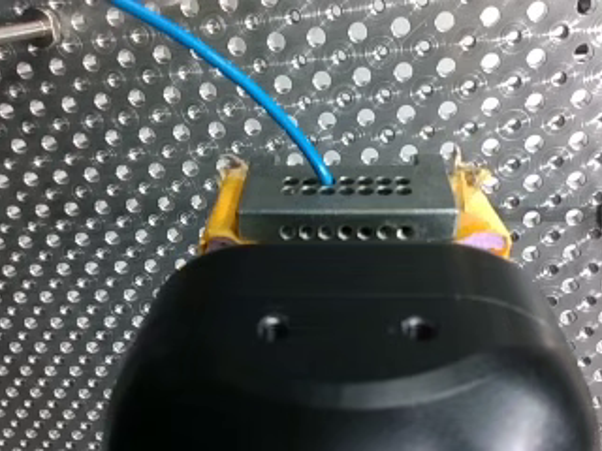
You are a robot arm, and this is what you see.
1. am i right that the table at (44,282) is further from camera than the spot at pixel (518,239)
Yes
